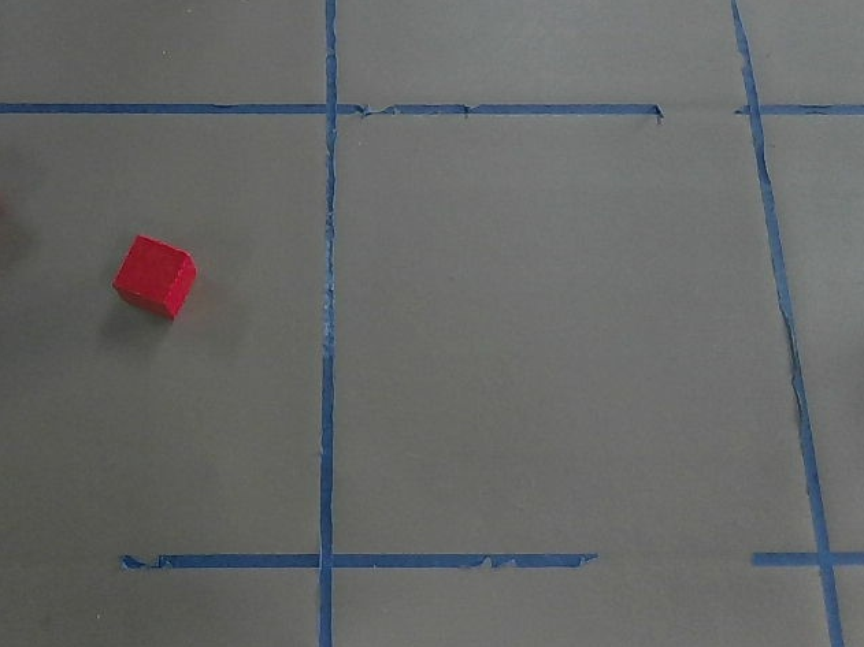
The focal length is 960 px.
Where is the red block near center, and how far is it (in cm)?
(155, 275), 78.8 cm
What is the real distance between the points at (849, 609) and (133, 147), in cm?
71.3
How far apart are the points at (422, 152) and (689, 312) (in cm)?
27.5
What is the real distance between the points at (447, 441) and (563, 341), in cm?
13.4
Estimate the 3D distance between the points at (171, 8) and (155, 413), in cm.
39.5
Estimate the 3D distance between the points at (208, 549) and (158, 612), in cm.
5.9
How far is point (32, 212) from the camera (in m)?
0.861
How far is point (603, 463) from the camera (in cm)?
78.8
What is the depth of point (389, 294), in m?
0.837
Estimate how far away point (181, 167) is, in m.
0.881
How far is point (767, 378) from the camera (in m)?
0.813
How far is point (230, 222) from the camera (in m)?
0.857
